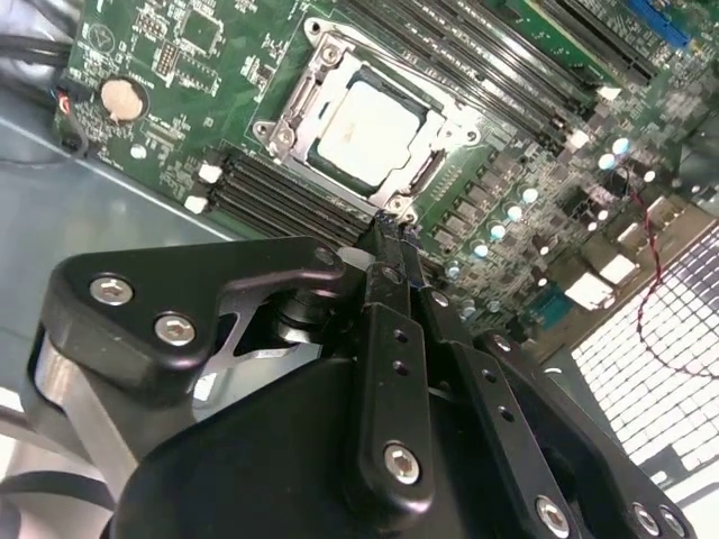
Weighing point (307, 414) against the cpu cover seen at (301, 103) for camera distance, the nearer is point (307, 414).
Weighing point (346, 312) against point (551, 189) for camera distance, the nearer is point (346, 312).
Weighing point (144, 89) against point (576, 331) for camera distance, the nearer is point (144, 89).
